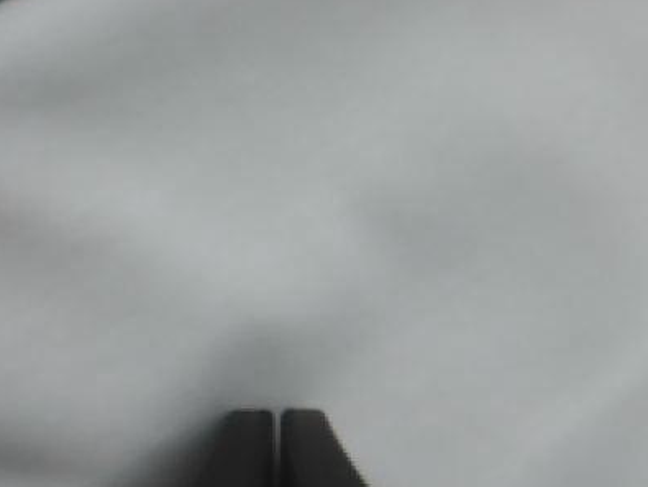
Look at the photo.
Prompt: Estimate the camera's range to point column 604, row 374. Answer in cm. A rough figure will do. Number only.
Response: 15

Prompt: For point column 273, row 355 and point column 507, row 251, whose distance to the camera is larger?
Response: point column 507, row 251

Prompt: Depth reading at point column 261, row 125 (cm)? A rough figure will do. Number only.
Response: 13

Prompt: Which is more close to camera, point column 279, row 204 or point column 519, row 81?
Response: point column 279, row 204

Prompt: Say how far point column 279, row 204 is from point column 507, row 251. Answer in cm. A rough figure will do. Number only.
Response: 4

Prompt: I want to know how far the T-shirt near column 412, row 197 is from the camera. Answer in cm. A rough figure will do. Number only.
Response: 14

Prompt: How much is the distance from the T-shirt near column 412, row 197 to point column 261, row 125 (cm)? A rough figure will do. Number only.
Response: 3

